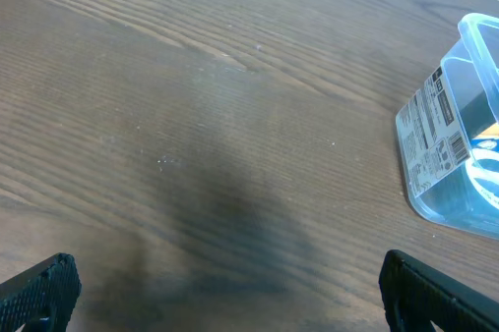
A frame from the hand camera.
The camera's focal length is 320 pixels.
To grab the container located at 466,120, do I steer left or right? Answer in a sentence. To line up with the container located at 466,120, the gripper must shift right.
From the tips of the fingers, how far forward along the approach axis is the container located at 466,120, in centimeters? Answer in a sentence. Only counting the approach direction, the container located at 466,120 is forward of the fingertip plane by 12.0 cm.
